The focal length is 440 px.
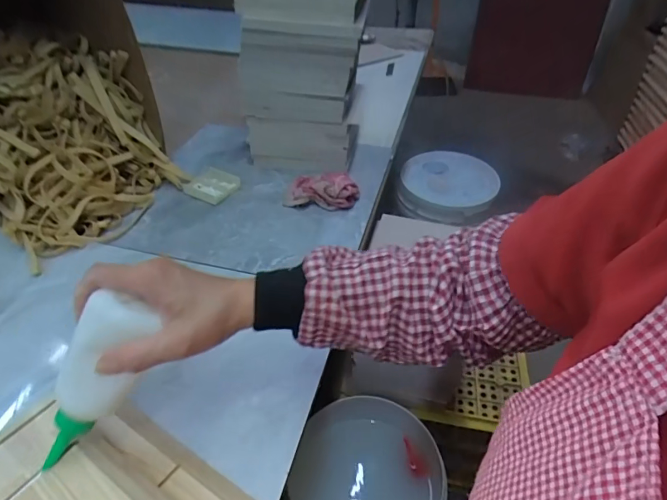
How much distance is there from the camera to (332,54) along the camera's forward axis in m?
0.641

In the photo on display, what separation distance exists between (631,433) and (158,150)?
28.59 inches

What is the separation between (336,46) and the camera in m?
0.632

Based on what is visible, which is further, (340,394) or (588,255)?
(340,394)

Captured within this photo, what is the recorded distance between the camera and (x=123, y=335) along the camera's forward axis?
0.331 meters

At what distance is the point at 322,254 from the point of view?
37.6cm

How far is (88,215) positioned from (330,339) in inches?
18.23

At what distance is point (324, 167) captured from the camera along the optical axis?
785 millimetres

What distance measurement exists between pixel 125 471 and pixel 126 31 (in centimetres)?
59.2

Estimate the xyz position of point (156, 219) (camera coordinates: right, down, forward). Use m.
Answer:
(-0.277, -0.048, 0.686)

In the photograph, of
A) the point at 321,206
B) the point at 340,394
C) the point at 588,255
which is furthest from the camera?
the point at 340,394

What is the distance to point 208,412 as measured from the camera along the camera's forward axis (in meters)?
0.444

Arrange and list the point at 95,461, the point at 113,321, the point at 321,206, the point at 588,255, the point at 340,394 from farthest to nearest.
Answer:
1. the point at 340,394
2. the point at 321,206
3. the point at 95,461
4. the point at 113,321
5. the point at 588,255

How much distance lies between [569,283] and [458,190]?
3.572ft

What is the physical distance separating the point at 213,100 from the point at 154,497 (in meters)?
1.117

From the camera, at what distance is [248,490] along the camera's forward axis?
1.271 ft

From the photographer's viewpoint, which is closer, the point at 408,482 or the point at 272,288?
the point at 272,288

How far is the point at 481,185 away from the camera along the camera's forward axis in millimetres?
1321

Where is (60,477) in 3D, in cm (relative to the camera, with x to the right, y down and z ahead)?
(-22.0, 18.3, 35.3)

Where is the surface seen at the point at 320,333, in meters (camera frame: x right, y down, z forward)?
(-0.011, 0.071, 0.371)

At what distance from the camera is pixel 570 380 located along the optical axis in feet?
0.701

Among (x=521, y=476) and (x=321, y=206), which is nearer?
(x=521, y=476)

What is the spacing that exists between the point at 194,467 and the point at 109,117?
0.542 m
